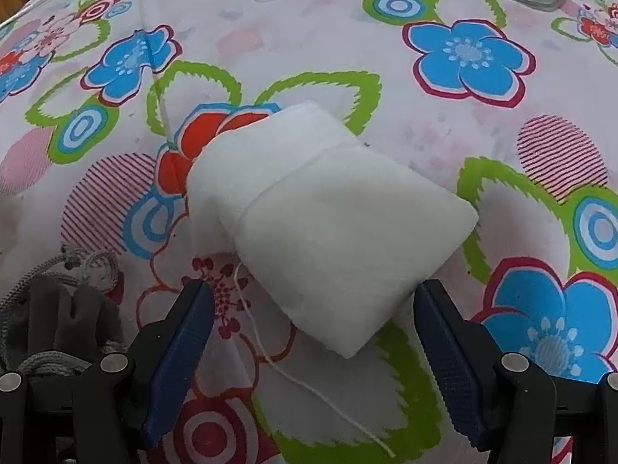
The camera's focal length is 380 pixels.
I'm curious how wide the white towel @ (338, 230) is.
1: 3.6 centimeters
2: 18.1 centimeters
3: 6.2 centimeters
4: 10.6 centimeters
3: 6.2 centimeters

